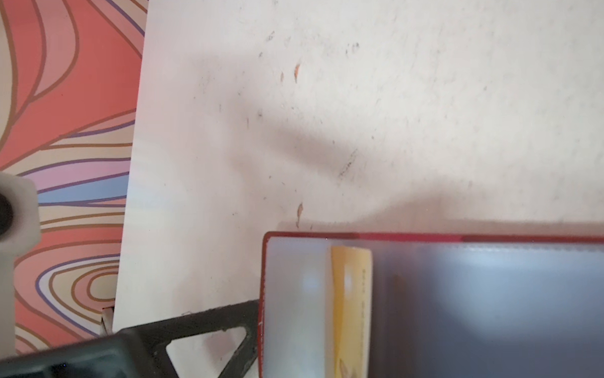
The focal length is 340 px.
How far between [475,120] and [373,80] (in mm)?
44

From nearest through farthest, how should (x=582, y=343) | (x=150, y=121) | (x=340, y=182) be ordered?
(x=582, y=343) → (x=340, y=182) → (x=150, y=121)

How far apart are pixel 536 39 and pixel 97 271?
51.7 centimetres

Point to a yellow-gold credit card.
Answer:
(350, 305)

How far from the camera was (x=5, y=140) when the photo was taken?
0.412m

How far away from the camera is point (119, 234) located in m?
0.473

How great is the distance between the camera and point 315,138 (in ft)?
0.487

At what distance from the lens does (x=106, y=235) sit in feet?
1.530

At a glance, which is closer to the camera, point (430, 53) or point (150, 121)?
point (430, 53)

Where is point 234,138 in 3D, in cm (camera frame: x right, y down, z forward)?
(-3.8, -2.8, 21.2)

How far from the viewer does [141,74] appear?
0.405m

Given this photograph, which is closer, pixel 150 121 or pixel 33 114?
pixel 150 121

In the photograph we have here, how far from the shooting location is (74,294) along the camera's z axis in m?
0.464

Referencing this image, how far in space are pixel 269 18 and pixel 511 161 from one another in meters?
0.150

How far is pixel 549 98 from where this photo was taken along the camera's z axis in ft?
0.245

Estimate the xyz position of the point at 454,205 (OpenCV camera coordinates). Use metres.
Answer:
(0.045, 0.004, 0.093)

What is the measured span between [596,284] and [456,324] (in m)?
0.034

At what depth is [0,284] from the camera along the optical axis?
15.7cm
